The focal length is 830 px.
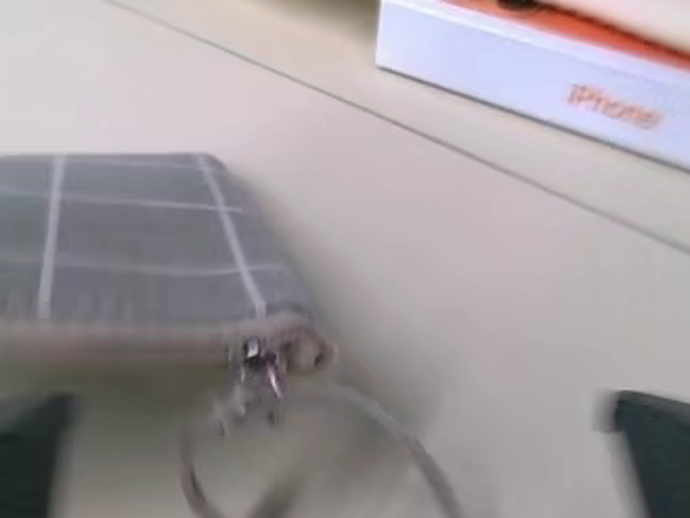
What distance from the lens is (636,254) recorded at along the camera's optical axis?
0.724ft

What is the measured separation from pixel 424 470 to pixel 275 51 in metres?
0.18

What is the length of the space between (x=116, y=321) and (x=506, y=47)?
0.18 metres

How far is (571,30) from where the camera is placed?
28.0 centimetres

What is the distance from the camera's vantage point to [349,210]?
22.8 cm

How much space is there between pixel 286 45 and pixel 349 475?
0.605ft

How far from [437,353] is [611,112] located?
0.12 meters

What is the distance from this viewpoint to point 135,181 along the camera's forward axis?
205 millimetres

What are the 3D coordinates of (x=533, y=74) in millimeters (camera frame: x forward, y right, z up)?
(277, 59, 58)

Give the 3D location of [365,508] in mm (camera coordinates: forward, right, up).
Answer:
(154, 4, -47)

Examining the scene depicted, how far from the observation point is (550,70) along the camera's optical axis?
0.28m

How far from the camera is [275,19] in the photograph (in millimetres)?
313

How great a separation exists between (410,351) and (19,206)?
0.09 metres

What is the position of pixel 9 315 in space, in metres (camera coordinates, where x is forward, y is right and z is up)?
(0.130, -0.055, -0.009)

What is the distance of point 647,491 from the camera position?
0.09 m

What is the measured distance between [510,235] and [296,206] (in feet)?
0.19

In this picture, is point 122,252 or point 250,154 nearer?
point 122,252

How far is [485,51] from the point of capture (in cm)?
28.1

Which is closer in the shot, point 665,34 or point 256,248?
point 256,248

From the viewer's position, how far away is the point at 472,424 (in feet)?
0.56
